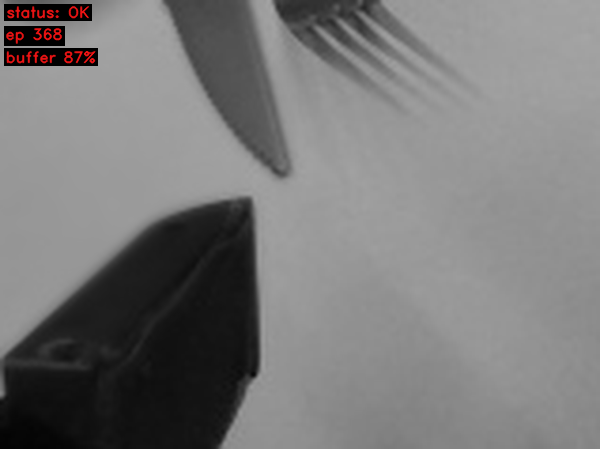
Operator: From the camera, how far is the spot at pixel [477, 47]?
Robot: Around 19.1 centimeters.
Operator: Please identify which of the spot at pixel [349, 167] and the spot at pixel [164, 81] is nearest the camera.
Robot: The spot at pixel [349, 167] is nearer.
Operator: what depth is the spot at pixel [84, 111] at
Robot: 20.8 centimeters, roughly.
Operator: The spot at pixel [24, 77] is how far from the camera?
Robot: Estimated at 22.1 centimeters.
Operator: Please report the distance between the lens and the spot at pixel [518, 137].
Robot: About 17.1 centimeters from the camera.
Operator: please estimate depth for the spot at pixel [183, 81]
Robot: Maybe 20.7 centimeters.
